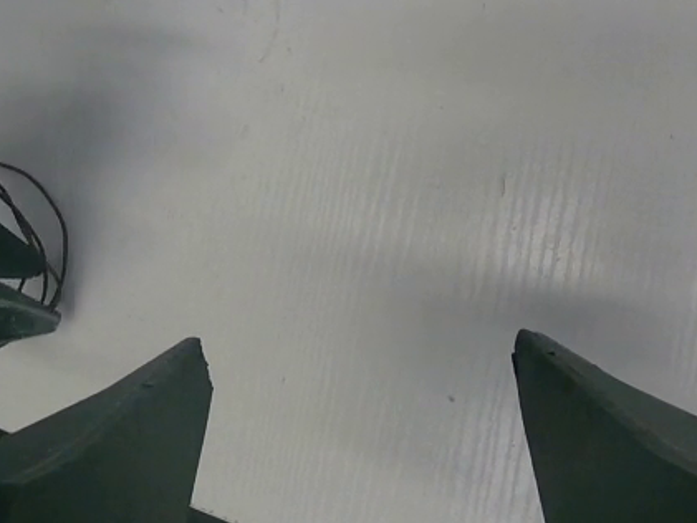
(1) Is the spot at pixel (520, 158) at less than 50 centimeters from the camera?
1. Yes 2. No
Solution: 1
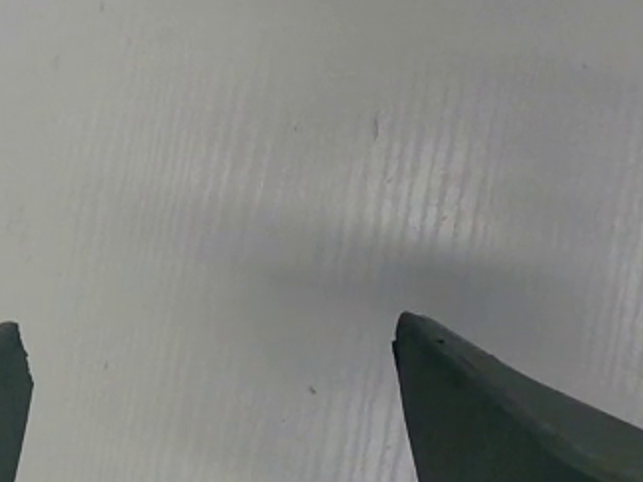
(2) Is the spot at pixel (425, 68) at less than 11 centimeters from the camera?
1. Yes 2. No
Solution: 2
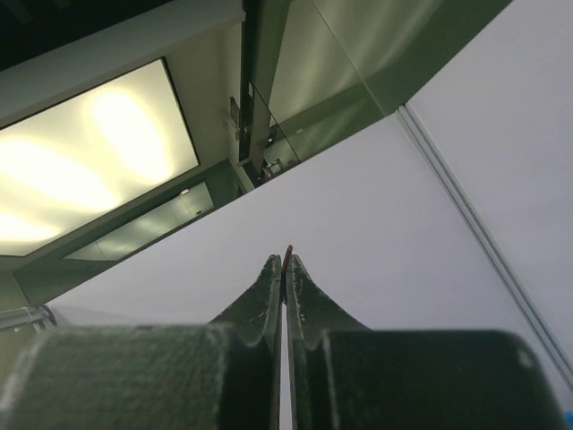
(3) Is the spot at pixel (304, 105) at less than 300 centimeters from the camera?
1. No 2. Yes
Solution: 2
